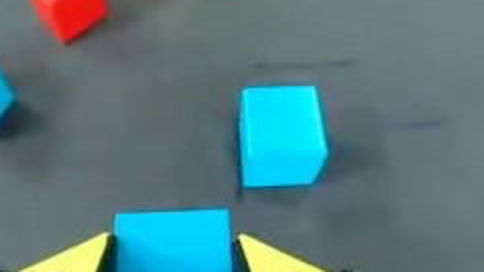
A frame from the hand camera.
Query: What's the blue cube at pixel column 281, row 117's width? No need to be exact.
Result: 32 mm
Query: How far does the blue cube at pixel column 281, row 117 lie from the point of view of this shot? No need to be exact.
Result: 156 mm
